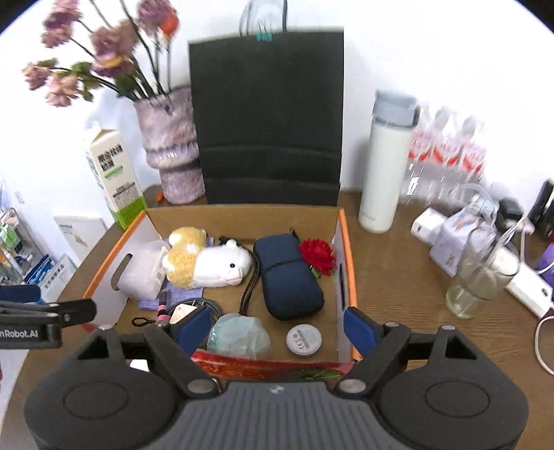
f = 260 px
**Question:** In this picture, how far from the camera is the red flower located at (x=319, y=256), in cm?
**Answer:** 34.2 centimetres

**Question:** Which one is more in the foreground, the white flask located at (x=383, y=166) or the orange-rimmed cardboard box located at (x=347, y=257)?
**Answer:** the orange-rimmed cardboard box

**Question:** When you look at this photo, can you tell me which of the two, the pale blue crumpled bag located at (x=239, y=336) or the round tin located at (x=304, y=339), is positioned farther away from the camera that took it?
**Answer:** the round tin

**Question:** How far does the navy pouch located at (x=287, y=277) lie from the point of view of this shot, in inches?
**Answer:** 12.7 inches

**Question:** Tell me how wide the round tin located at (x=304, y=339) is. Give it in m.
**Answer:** 0.042 metres

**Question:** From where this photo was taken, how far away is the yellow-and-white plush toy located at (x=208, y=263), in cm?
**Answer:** 32.7 centimetres

